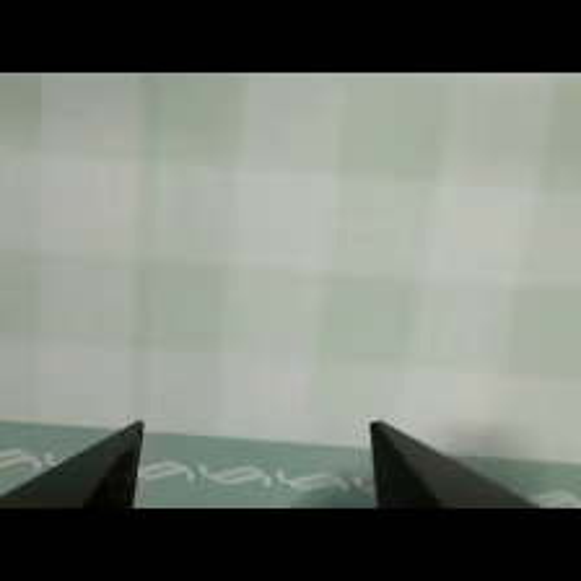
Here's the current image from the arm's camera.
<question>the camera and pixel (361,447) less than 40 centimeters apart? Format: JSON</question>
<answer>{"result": true}</answer>
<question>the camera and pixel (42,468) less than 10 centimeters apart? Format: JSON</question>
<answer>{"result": false}</answer>
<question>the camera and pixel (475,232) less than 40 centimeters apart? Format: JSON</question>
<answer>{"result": true}</answer>
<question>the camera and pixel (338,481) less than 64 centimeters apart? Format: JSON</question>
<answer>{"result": true}</answer>
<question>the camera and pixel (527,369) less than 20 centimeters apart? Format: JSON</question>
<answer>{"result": false}</answer>
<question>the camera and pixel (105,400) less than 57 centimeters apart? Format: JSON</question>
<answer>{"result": true}</answer>
